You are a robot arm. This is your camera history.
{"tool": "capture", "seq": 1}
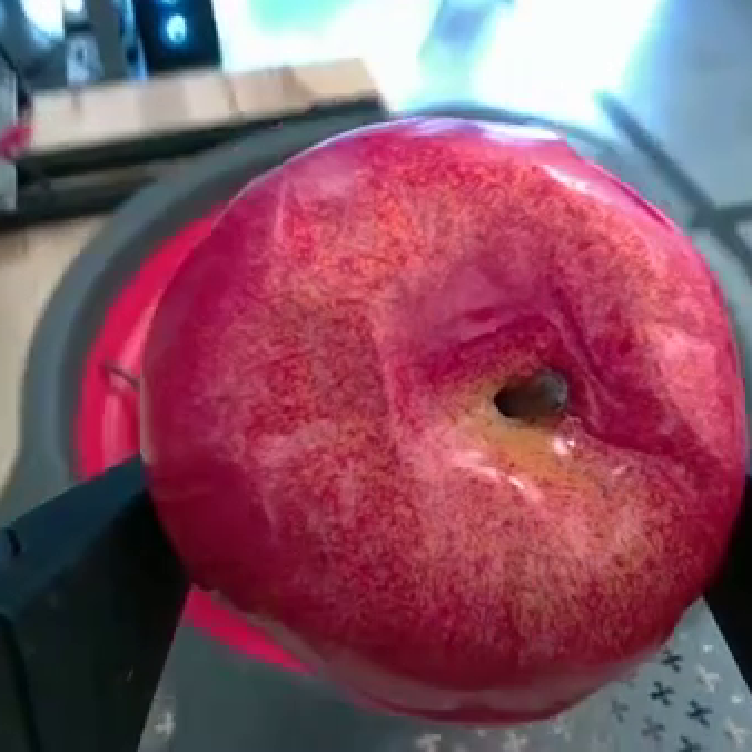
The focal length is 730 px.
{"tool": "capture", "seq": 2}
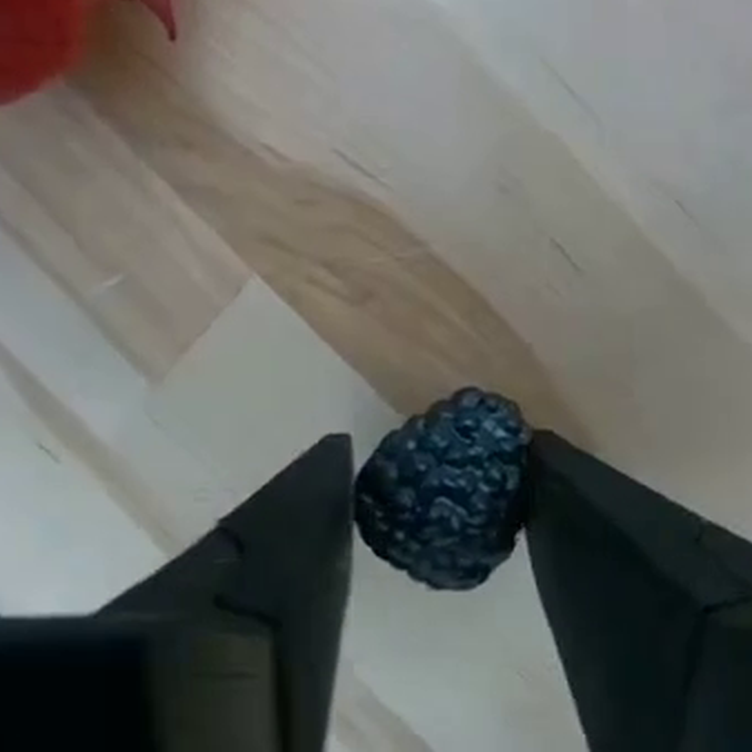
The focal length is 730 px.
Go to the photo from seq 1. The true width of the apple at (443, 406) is seventy millimetres.
